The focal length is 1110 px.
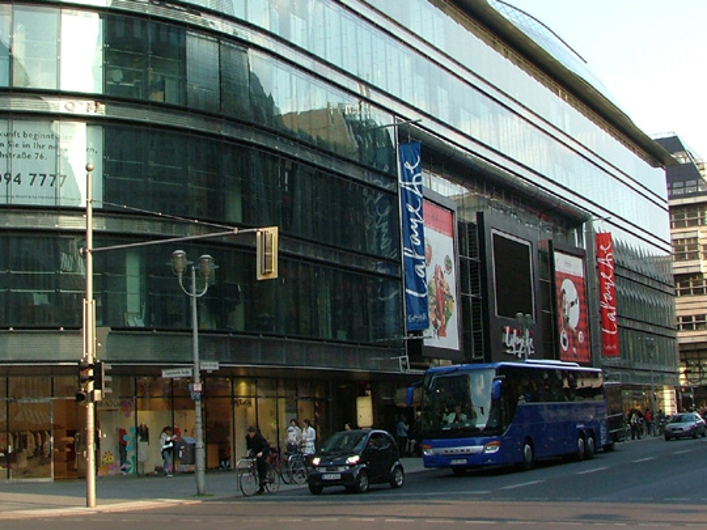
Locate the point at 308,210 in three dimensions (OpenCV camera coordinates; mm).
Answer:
(-1856, -2262, 45429)

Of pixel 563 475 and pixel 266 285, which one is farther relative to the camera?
pixel 266 285

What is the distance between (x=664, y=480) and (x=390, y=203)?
26521 millimetres

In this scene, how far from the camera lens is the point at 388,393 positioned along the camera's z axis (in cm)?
5409

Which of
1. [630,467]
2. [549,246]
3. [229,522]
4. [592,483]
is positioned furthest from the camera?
[549,246]

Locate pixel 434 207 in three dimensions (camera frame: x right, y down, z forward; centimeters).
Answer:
(404, -290, 5556)

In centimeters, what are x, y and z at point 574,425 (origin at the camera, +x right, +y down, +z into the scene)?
(812, 592, 4115)

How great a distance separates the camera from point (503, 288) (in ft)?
209

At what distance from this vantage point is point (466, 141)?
208 ft

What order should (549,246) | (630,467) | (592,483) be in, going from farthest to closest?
(549,246) → (630,467) → (592,483)

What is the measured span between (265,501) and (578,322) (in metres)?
51.3

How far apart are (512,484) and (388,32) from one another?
3108 cm

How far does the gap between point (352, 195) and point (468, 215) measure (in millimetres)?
14319

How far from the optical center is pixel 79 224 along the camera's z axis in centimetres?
3686

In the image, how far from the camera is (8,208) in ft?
118

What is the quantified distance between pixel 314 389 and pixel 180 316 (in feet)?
37.0

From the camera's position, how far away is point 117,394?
3922cm

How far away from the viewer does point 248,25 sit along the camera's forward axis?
139 feet

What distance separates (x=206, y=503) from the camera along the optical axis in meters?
28.2

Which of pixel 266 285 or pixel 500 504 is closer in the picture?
pixel 500 504

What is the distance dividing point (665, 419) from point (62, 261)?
49.6 meters

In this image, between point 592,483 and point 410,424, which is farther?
point 410,424

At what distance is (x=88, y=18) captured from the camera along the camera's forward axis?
37.9 metres
